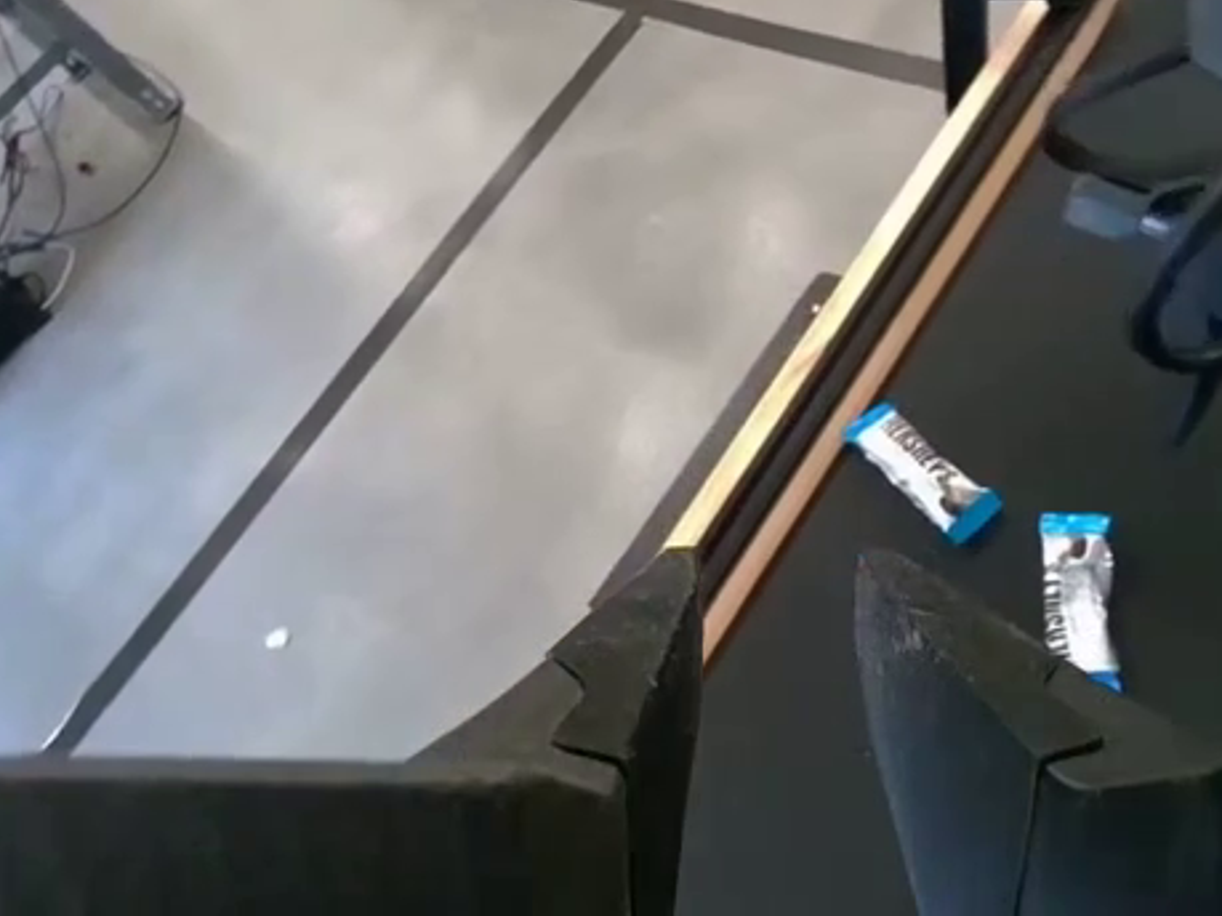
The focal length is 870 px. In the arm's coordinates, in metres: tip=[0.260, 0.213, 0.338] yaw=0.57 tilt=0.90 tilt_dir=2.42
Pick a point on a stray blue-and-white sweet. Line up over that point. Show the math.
Stray blue-and-white sweet: at (954, 501)
Where the gripper would land: (976, 828)
Gap right in the picture ≈ 0.011 m, ignoring height (the point only appears left of the landing spot because of the viewpoint)
Gap up in the picture ≈ 0.154 m
Picture right, in the arm's axes = (cos(yaw), sin(yaw)) = (cos(0.57), sin(0.57)) = (0.842, 0.540)
Picture up, in the arm's axes = (-sin(yaw), cos(yaw)) = (-0.540, 0.842)
Move = gap right × picture right + gap up × picture up = 0.011 × (0.842, 0.540) + 0.154 × (-0.540, 0.842) = (-0.074, 0.136) m
Target = tip + move = (0.260, 0.213) + (-0.074, 0.136) = (0.186, 0.349) m
Distance to move = √((-0.074)² + 0.136²) = 0.155 m
Lined up already (within 0.02 m)? 0.155 ≥ 0.02, so no
